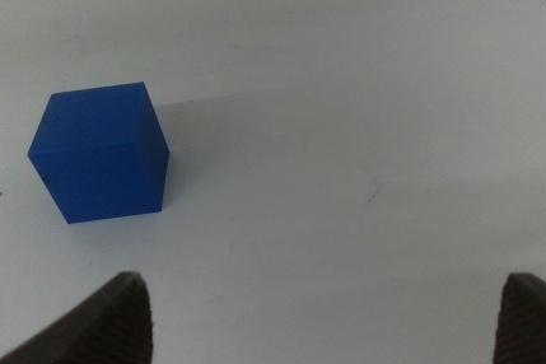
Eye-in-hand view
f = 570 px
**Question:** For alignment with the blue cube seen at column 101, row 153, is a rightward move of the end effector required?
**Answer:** No.

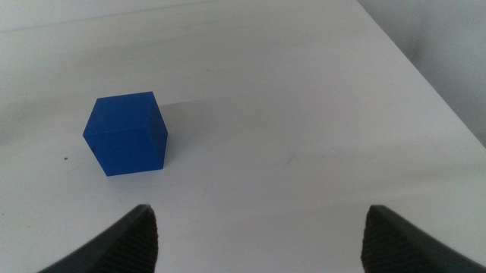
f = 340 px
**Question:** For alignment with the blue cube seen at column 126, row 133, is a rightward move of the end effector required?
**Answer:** No.

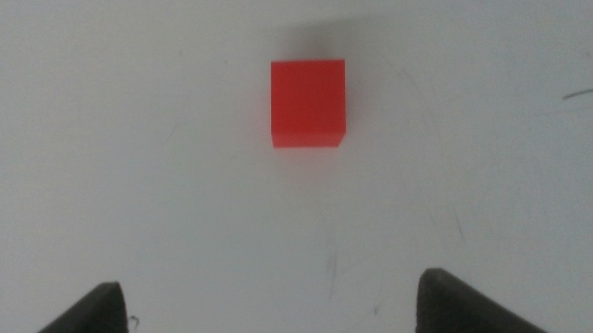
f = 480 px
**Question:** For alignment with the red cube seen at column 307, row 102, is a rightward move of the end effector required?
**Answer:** Yes.

